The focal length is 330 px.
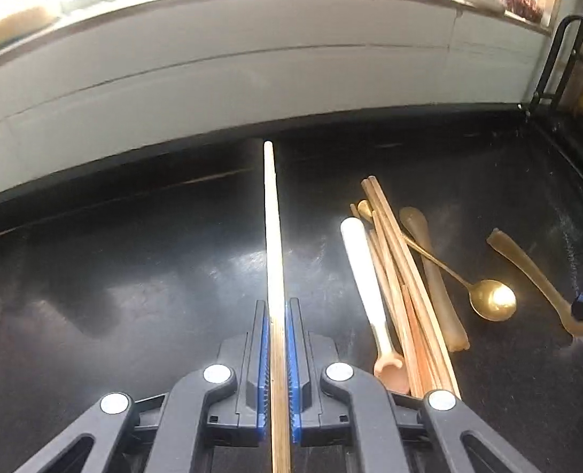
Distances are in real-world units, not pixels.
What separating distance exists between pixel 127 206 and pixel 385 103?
28.6 cm

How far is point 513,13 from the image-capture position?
0.924ft

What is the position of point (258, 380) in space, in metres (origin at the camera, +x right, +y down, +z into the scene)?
(-0.008, 0.038, 0.081)

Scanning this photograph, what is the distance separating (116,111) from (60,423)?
25.2cm

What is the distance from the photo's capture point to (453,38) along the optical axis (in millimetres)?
277

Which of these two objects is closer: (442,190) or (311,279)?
(311,279)

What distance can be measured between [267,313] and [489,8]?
0.389m

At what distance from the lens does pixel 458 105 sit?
35.1cm

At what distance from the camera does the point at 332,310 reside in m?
0.229

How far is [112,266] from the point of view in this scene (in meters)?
0.242

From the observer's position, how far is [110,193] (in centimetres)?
28.0

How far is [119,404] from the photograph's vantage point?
6.4cm

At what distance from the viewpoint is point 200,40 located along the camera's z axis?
0.713 ft

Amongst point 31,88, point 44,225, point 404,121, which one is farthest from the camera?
point 404,121

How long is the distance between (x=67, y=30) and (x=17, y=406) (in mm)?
289

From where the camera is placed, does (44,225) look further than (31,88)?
Yes

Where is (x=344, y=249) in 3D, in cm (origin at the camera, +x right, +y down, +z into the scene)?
(4.3, 1.1, 26.2)

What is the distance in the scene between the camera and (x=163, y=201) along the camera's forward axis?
288 mm

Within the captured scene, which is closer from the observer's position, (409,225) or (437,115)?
(409,225)

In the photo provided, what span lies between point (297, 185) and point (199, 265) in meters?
0.119

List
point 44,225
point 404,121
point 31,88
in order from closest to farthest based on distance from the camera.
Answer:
1. point 31,88
2. point 44,225
3. point 404,121

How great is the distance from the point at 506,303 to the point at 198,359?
231 millimetres

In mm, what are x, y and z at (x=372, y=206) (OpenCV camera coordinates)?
(68, -25, 267)
